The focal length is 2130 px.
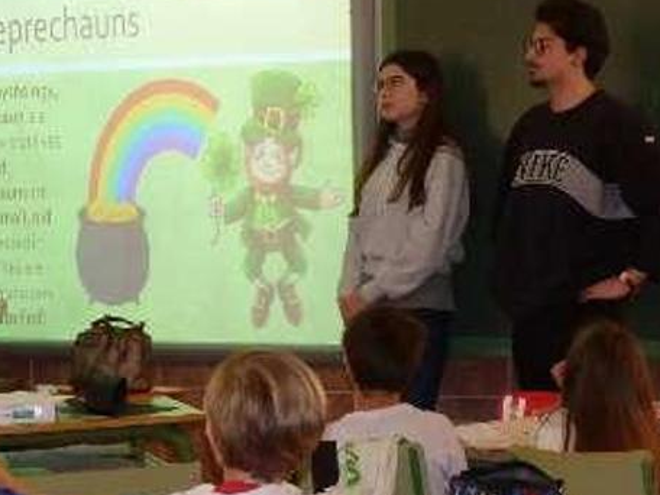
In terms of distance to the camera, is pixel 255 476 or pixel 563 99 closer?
pixel 255 476

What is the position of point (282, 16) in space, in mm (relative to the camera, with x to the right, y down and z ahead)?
(-159, -779, 7191)

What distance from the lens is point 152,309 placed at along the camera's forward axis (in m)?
7.48

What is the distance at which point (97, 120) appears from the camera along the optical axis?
24.6 ft

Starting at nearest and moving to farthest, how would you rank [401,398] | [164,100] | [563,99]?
[401,398], [563,99], [164,100]

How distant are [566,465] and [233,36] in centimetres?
324

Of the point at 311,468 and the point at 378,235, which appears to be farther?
the point at 378,235

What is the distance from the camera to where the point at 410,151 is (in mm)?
6621

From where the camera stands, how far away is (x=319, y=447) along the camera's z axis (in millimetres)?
4457

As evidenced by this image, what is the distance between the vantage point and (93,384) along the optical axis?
5.93 metres

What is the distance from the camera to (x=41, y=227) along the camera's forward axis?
25.0 ft

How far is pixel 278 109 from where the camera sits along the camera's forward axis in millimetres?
7218

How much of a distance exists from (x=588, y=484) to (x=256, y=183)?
3072mm

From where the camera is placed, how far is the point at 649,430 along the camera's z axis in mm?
4688

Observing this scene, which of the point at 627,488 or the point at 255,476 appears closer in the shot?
the point at 255,476

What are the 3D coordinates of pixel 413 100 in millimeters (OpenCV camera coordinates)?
(257, -455, 6602)

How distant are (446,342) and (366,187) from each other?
56cm

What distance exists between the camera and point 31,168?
25.0ft

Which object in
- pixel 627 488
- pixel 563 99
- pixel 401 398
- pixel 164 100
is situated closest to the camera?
pixel 627 488

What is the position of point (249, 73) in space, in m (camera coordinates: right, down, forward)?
(-0.27, -0.59, 7.26)

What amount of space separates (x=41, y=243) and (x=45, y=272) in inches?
4.1

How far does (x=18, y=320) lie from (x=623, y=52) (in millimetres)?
2436

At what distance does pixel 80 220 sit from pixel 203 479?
343 centimetres
